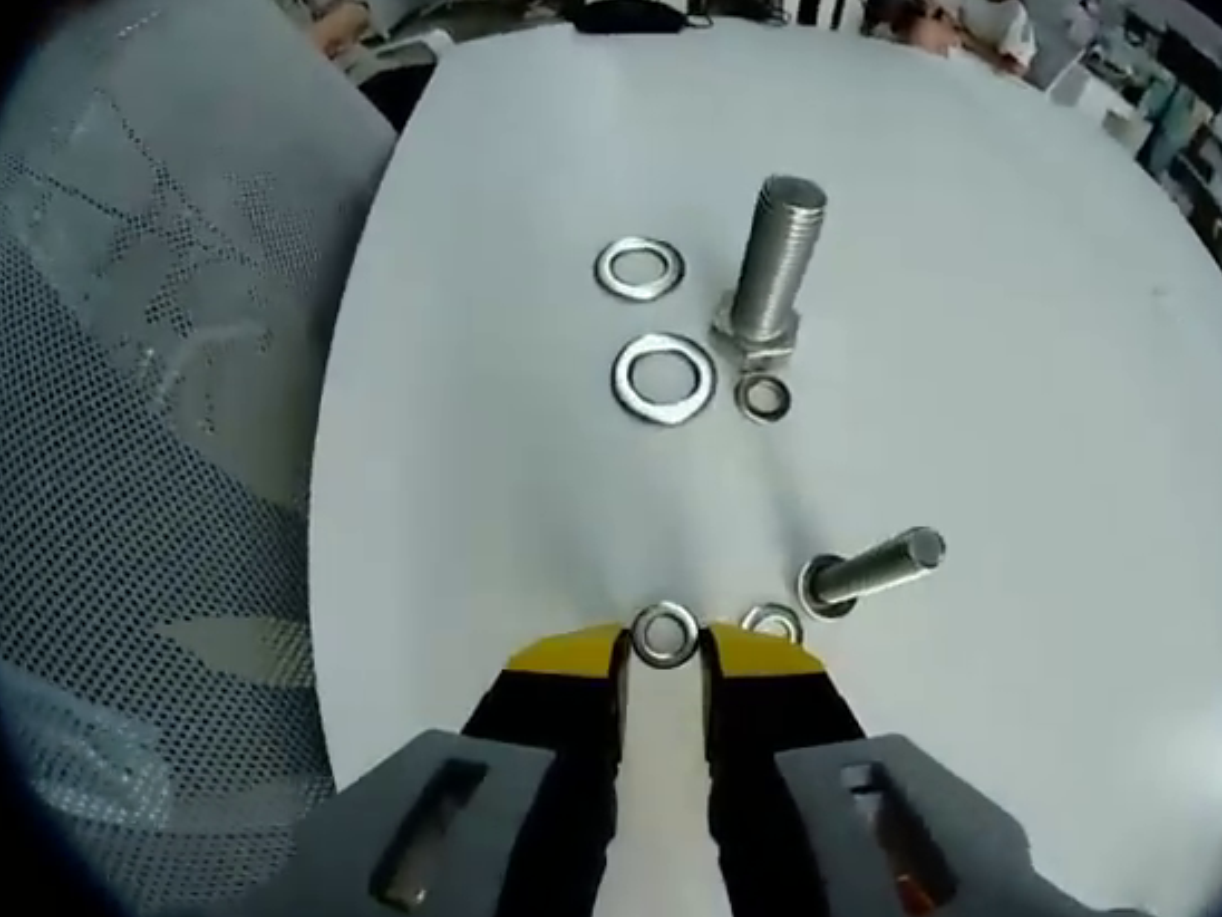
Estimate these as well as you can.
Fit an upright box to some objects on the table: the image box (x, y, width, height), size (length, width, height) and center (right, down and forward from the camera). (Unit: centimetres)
silver metal bolt: [796, 527, 149, 93]; [1.9, 1.3, 6.2]; [5.9, 3.0, 10.1] cm
silver metal bolt: [714, 174, 113, 190]; [2.5, 2.0, 6.8]; [4.8, -5.1, 13.1] cm

